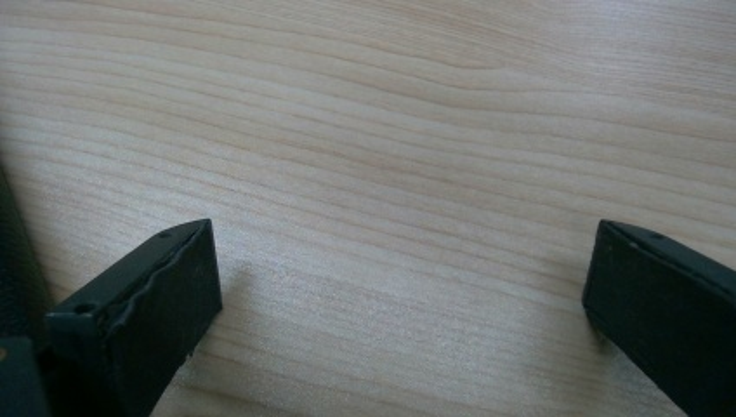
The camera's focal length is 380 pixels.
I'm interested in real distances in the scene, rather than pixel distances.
The straight-line distance between the spot at pixel (224, 61) and the spot at pixel (217, 391) is 107 mm.
A straight line from the spot at pixel (735, 251) to the spot at pixel (228, 313) would be 134 mm long.
The camera is separated from the spot at pixel (217, 391) by 86 mm.
The direct distance between the spot at pixel (33, 303) and the spot at pixel (257, 49) works out to 101 mm.
The camera is separated from the spot at pixel (33, 303) by 82 mm.
Of the spot at pixel (582, 63) and the spot at pixel (228, 313), the lower depth value goes to the spot at pixel (228, 313).
The depth of the spot at pixel (735, 251) is 100 mm.
From where the picture was taken, the spot at pixel (224, 61) is about 134 mm away.
